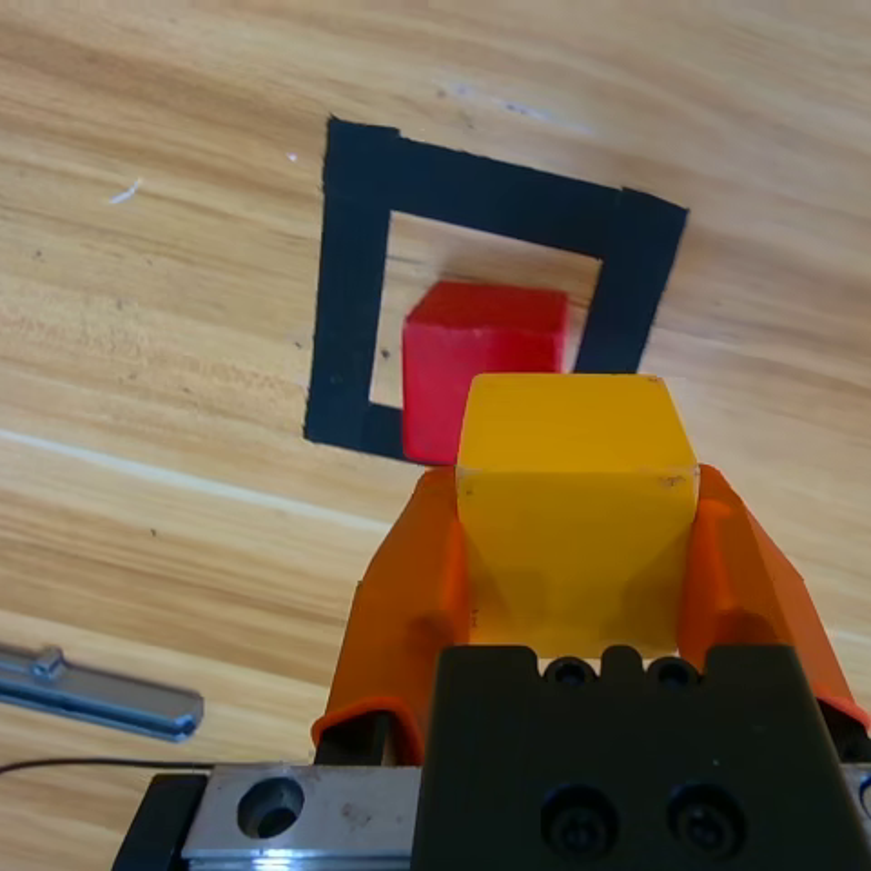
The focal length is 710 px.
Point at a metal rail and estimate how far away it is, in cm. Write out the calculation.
Position in the image: (69, 685)
Edges: (72, 717), (84, 664)
Size in the image = √((84 - 72)² + (717 - 664)²) = 54 px
Actual size ≈ 2.2 cm
Distance from the camera = focal length · actual size / size in the image = 710 · 2.2 / 54 = 28.9 cm
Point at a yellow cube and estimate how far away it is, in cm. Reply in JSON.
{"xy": [572, 498], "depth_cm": 12.1}
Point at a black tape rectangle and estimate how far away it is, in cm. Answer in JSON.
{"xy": [349, 289], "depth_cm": 21.6}
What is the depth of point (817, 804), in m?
0.065
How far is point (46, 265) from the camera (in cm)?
22.1
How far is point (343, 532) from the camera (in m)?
0.261
